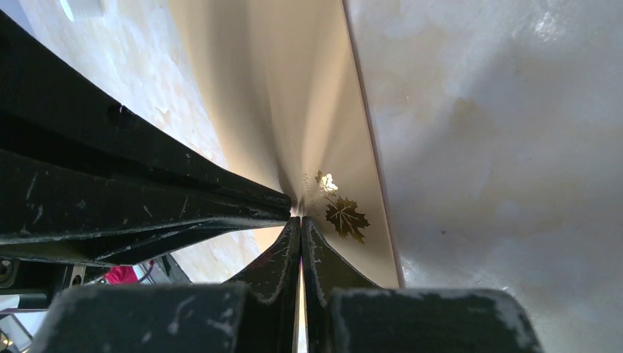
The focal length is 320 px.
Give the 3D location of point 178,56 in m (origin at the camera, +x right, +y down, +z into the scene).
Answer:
(-0.075, -0.068, 0.177)

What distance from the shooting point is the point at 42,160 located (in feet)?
0.277

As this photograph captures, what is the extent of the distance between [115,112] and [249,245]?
14.7 centimetres

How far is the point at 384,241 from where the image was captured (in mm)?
118

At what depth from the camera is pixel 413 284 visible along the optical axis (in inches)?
4.67

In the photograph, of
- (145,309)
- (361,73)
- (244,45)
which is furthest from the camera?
(244,45)

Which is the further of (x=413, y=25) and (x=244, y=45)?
(x=244, y=45)

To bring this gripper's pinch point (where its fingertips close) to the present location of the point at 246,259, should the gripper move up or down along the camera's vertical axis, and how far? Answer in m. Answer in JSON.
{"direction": "down", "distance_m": 0.042}

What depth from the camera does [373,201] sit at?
11.3cm

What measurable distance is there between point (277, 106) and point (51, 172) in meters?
0.078

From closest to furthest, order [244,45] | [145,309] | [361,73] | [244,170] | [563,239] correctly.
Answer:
[145,309], [563,239], [361,73], [244,45], [244,170]

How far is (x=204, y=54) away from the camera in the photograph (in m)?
0.153

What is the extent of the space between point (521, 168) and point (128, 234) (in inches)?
5.18

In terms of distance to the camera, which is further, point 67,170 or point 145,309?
point 67,170

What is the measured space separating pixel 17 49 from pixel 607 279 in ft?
0.481

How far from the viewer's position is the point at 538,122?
6.8 centimetres

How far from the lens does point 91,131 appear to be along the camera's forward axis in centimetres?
8.9

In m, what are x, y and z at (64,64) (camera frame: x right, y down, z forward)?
(-0.067, -0.031, 0.084)

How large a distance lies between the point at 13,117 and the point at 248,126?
0.091 metres

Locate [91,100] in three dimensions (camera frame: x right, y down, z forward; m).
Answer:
(-0.063, -0.022, 0.090)

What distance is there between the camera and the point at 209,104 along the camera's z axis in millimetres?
173

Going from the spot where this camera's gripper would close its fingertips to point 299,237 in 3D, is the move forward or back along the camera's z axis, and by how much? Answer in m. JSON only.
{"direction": "back", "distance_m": 0.034}

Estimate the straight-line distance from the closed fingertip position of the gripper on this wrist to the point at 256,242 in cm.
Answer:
7.7

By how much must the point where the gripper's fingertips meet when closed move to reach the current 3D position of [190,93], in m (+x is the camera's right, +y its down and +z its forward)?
(-0.067, -0.071, 0.037)

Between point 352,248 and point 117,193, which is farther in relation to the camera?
point 352,248

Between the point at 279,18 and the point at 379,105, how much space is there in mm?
47

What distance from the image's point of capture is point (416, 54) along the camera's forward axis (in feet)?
0.264
